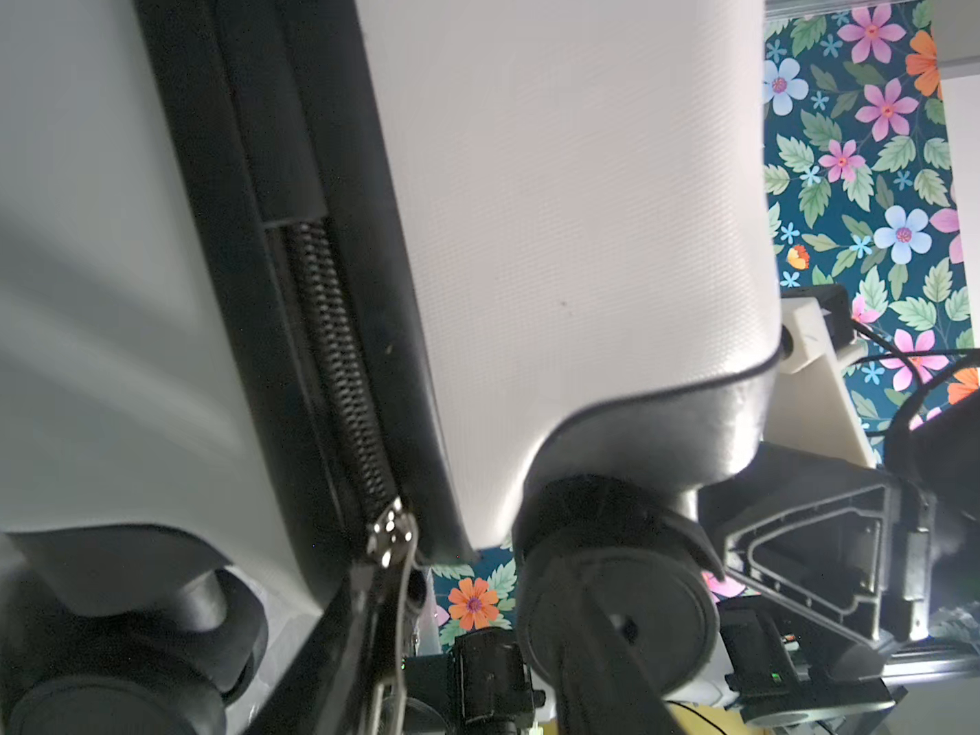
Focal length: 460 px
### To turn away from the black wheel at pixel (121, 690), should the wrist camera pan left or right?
right

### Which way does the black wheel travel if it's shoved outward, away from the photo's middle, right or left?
left

